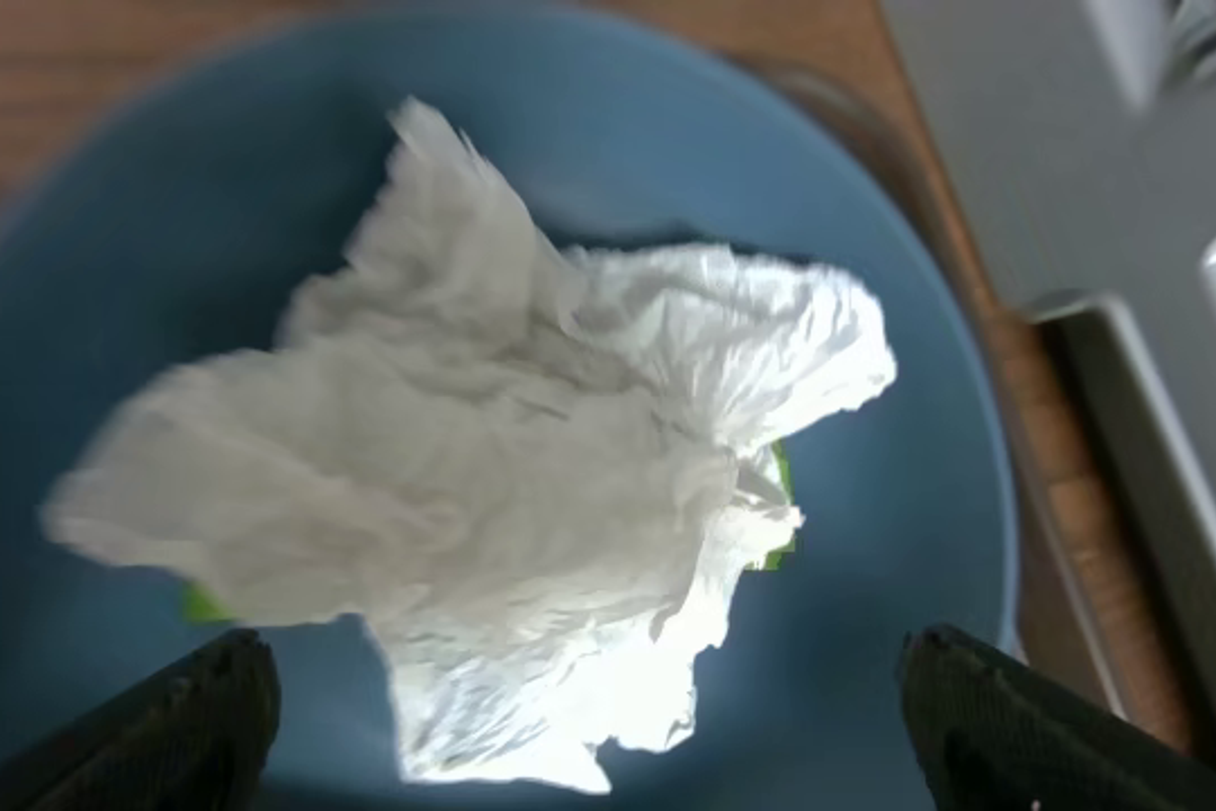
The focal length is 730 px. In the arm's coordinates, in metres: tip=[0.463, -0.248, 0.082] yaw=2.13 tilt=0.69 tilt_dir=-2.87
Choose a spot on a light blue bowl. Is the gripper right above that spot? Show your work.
Light blue bowl: at (131, 271)
Spot straight below the gripper: (524, 631)
Offset right in the image ≈ -0.076 m
Offset up in the image ≈ 0.065 m
Image right, in the arm's axes = (cos(yaw), sin(yaw)) = (cos(2.13), sin(2.13)) = (-0.531, 0.848)
Image up, in the arm's axes = (-sin(yaw), cos(yaw)) = (-0.848, -0.531)
Move = offset right * image right + offset up * image up = -0.076 * (-0.531, 0.848) + 0.065 * (-0.848, -0.531) = (-0.015, -0.099) m
New position = tip + move = (0.463, -0.248) + (-0.015, -0.099) = (0.448, -0.347) m
Length of the move = sqrt((-0.015)^2 + (-0.099)^2) = 0.100 m
Lined up (within 0.02 m)? 0.100 >= 0.02, so no
